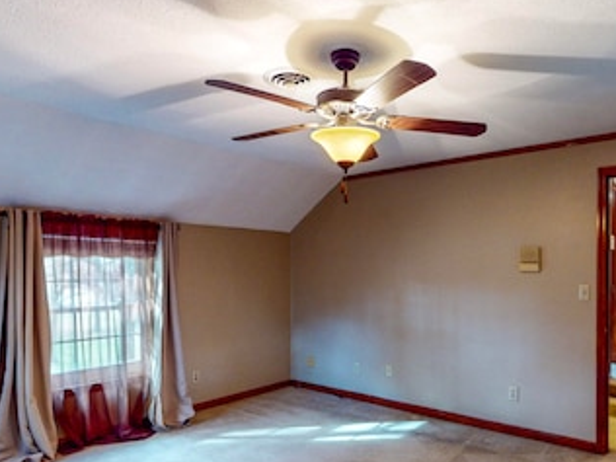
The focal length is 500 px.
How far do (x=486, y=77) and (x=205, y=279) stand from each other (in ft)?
11.1

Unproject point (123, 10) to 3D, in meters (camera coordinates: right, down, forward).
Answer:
(-0.67, -0.80, 2.02)

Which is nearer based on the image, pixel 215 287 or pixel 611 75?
pixel 611 75

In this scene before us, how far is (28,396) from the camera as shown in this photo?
3.62 meters

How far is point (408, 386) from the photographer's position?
4595mm

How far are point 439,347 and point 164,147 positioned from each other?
9.28 ft

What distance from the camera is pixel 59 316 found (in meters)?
4.02

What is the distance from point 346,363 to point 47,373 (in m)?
2.70

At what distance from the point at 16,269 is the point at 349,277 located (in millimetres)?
2878

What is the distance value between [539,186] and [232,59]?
261 centimetres

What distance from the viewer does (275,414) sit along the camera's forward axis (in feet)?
15.2

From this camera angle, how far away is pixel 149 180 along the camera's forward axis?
13.7ft

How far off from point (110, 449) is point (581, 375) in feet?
11.8

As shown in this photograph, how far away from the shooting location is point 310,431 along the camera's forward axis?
4.10m

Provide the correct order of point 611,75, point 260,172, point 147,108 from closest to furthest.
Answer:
point 611,75 < point 147,108 < point 260,172

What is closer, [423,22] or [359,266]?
[423,22]

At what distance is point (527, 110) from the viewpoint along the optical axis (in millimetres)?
3032

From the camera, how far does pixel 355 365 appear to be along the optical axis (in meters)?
5.06

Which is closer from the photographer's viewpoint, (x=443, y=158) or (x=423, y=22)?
(x=423, y=22)

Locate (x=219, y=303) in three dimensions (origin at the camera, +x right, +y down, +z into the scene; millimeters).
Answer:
(-868, 748, 5134)

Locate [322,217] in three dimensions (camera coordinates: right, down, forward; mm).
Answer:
(185, -126, 5496)

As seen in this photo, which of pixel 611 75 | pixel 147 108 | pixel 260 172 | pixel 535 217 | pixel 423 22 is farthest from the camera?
pixel 260 172

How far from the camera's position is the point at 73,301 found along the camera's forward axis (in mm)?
4094
